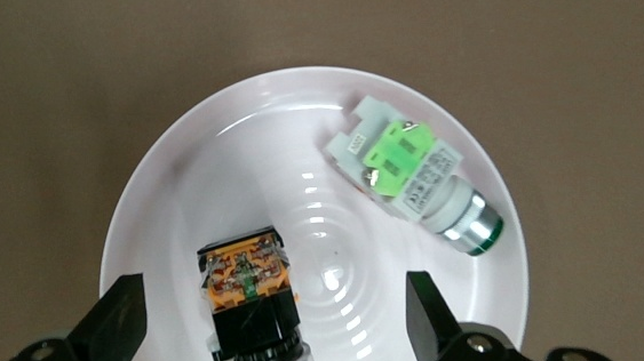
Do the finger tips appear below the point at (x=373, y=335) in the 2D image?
no
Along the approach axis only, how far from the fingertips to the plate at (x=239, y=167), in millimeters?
46
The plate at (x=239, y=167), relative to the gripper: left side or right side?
left
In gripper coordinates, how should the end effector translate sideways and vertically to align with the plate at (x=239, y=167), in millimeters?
19 left, 33 up
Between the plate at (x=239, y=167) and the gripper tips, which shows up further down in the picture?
the gripper tips
